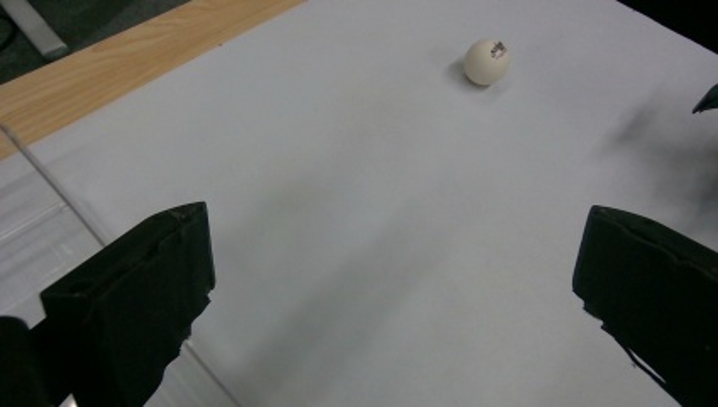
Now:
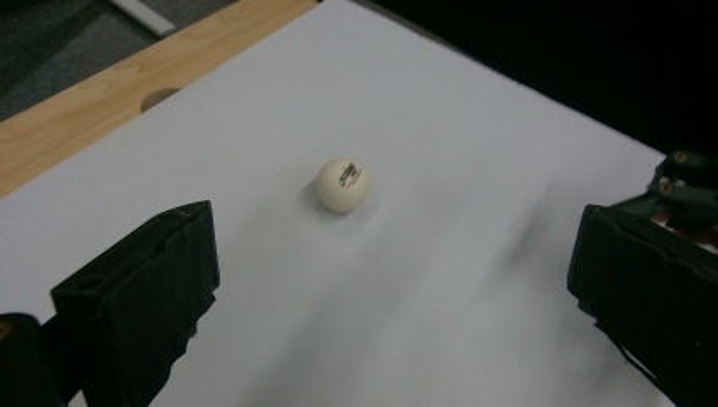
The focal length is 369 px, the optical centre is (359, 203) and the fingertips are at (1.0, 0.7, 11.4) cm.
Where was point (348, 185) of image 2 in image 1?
[498, 57]
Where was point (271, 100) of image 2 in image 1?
out of view
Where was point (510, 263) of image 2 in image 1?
[616, 145]
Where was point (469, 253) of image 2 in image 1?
[582, 133]
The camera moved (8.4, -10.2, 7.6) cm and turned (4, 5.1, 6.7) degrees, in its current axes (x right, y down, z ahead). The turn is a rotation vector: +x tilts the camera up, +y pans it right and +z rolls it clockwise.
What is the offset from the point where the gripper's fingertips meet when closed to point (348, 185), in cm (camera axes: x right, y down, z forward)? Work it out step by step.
Same point in image 1: (498, 57)
Lens distortion: small
Corrected for the turn = (498, 57) rotated by (-4, -5.1, -6.7) degrees = (443, 77)
Parallax in y = 77 − 185 = -108 px
Pixels from centre = 77 − 203 = -126 px
Depth = (focal length × move down − pixels from centre × move ahead) / parallax = (369 × (-10.2) − (-126) × 7.6) / (-108) = (-3763.8 − (-957.6)) / (-108) = -2806.2 / (-108) = 26.0 cm
Right of the camera = (x − centre x) × depth / focal length = (348 − 359) × 26.0 / 369 = -0.8 cm
Down from the camera = (y − centre y) × depth / focal length = (185 − 203) × 26.0 / 369 = -1.3 cm
Offset = (right, down, depth) − fingertips = (-0.8, -1.3, 26.0) − (1.0, 0.7, 11.4) = (-1.8, -2.0, 14.6) cm
If I closed now, would that point be between the fingertips? no
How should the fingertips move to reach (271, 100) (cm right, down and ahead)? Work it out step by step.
Same point in image 1: out of view, so can't triangulate
Depth by eye ≈ 34.5 cm
Right of the camera = (x − centre x) × depth / focal length = (271 − 359) × 34.5 / 369 = -8.2 cm
Down from the camera = (y − centre y) × depth / focal length = (100 − 203) × 34.5 / 369 = -9.6 cm
Offset = (right, down, depth) − fingertips = (-8.2, -9.6, 34.5) − (1.0, 0.7, 11.4) = (-9.2, -10.3, 23.1) cm
If I closed now, would that point be between the fingertips? no
